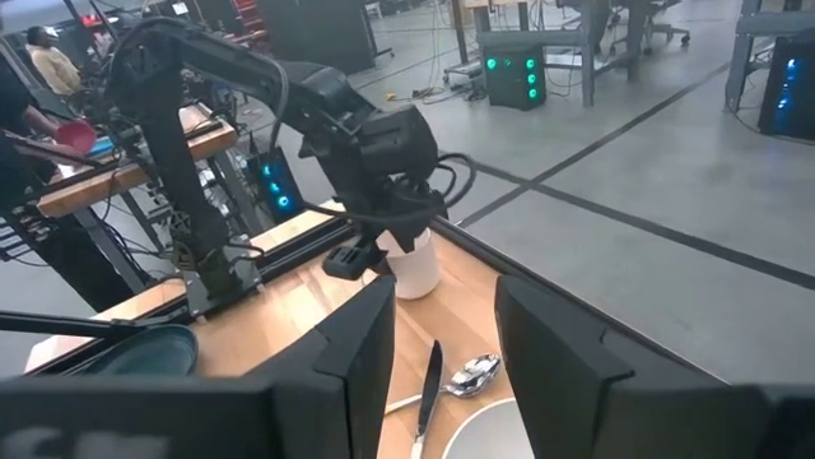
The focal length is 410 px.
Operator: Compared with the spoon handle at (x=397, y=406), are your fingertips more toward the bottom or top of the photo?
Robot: Top
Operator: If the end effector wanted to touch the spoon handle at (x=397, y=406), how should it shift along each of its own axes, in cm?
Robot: Left 2.1 centimeters / down 30.1 centimeters / forward 27.1 centimeters
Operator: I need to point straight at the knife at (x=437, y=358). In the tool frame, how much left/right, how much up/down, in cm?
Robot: Right 2.6 centimeters / down 27.2 centimeters
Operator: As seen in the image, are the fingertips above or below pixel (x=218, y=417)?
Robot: Above
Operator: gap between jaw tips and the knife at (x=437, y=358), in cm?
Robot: Around 41.8 centimeters
